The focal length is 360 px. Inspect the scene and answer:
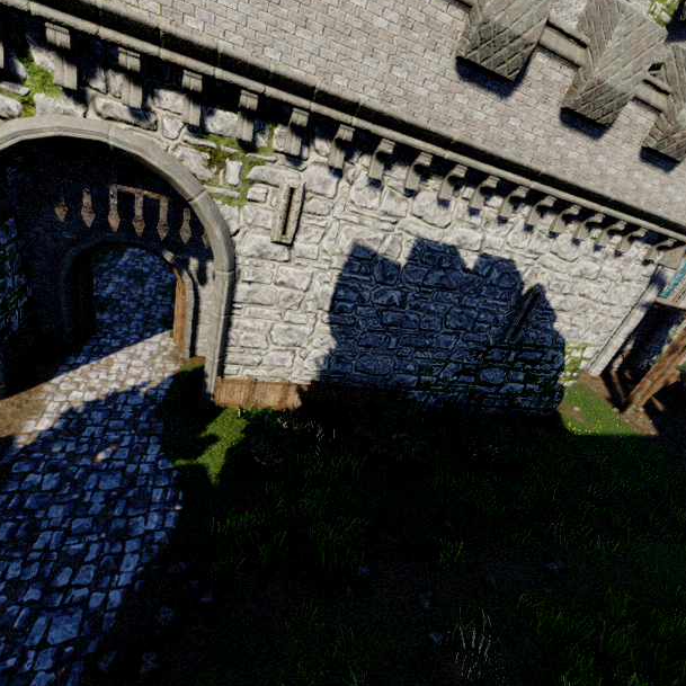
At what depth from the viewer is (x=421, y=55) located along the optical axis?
7.19 meters

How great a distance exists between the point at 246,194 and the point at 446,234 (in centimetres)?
538

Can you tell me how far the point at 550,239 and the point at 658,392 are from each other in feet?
54.4

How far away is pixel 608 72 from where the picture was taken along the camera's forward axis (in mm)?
7793

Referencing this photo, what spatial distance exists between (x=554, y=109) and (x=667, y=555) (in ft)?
40.5

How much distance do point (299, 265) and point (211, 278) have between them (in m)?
3.72

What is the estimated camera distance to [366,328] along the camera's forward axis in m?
10.9

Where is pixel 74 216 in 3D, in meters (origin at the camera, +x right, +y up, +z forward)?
(-7.13, 3.35, 9.60)

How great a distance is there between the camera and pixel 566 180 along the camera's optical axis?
371 inches

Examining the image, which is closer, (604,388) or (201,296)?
(201,296)

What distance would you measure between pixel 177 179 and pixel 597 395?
21825mm

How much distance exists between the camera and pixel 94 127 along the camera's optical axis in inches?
262

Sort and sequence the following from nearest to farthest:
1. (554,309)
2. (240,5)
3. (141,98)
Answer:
(240,5)
(141,98)
(554,309)

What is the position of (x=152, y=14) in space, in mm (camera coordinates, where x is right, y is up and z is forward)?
(-3089, 5331, 5881)

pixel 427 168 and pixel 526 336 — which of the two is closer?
pixel 427 168

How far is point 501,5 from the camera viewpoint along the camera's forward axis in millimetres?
6650

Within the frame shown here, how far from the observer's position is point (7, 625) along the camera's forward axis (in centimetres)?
551

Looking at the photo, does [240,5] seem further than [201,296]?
No

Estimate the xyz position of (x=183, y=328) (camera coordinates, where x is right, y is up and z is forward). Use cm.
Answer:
(-537, 49, 1208)

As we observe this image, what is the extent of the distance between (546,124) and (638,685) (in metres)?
11.3

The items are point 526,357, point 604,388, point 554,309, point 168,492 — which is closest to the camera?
point 168,492

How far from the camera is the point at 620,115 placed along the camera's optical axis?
29.3 feet

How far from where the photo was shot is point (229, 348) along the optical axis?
1002 centimetres
